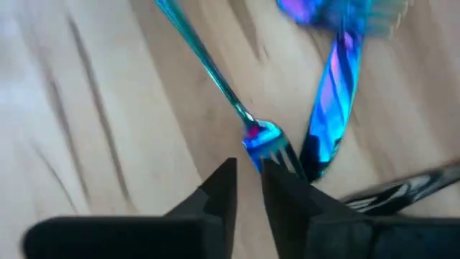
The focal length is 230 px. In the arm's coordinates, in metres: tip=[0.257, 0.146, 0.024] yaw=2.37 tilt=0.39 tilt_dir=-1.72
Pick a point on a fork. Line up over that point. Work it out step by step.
Fork: at (267, 144)
Going straight down, the gripper lands at: (259, 157)
Offset right in the image: about 0.005 m
Offset up in the image: about 0.008 m
Image right, in the arm's axes = (cos(yaw), sin(yaw)) = (cos(2.37), sin(2.37)) = (-0.717, 0.697)
Image up, in the arm's axes = (-sin(yaw), cos(yaw)) = (-0.697, -0.717)
Move = offset right * image right + offset up * image up = 0.005 * (-0.717, 0.697) + 0.008 * (-0.697, -0.717) = (-0.009, -0.002) m
Target = tip + move = (0.257, 0.146) + (-0.009, -0.002) = (0.248, 0.144) m
Length of the move = sqrt((-0.009)^2 + (-0.002)^2) = 0.009 m
Already lined up (within 0.02 m)? 0.009 < 0.02, so yes
